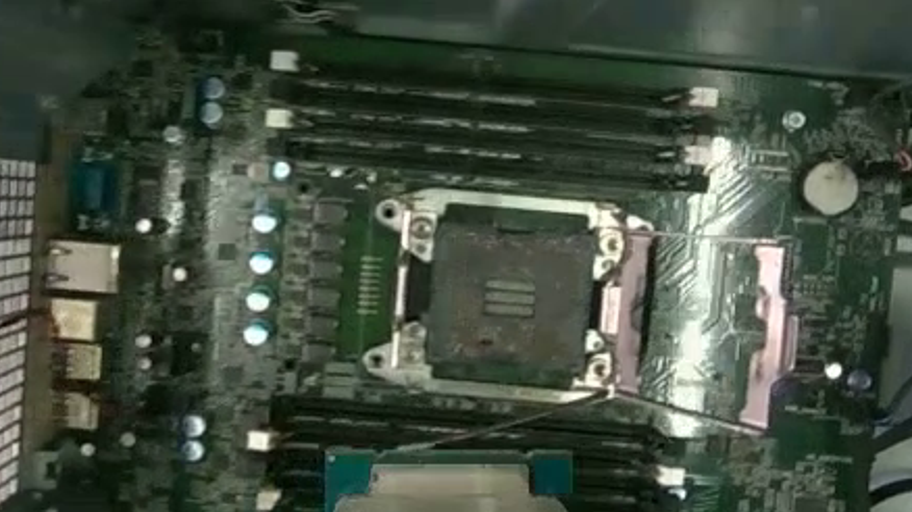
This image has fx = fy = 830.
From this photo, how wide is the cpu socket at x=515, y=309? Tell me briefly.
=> The cpu socket at x=515, y=309: about 0.087 metres.
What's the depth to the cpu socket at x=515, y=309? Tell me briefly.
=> About 0.307 metres.
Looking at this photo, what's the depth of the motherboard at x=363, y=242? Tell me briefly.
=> 0.310 metres.
